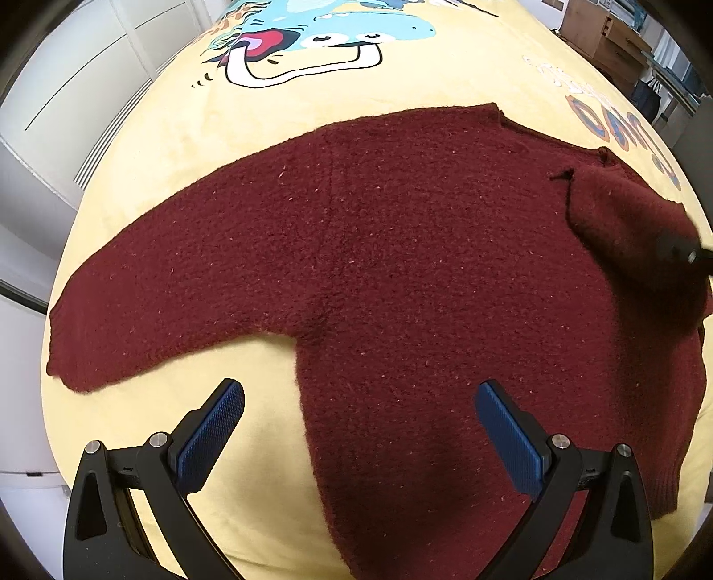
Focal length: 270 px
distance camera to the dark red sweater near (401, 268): 7.4 inches.
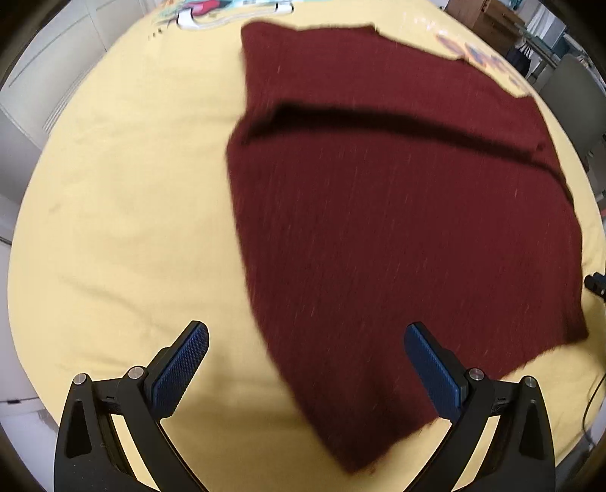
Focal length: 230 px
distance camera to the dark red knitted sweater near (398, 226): 5.9 inches.
